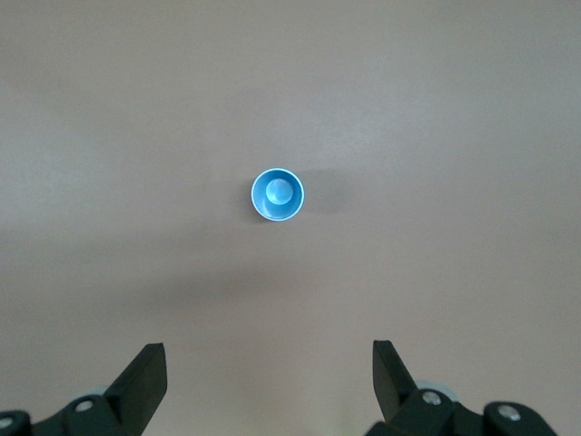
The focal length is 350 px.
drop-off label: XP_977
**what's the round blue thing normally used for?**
holding drinks

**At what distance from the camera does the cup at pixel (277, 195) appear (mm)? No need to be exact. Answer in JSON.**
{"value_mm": 633}

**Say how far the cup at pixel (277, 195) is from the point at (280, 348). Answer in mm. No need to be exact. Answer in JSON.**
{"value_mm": 293}

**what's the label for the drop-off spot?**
the drop-off label is XP_977.

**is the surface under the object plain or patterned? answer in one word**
plain

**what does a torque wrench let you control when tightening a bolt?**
how tight it gets

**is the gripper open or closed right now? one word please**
open

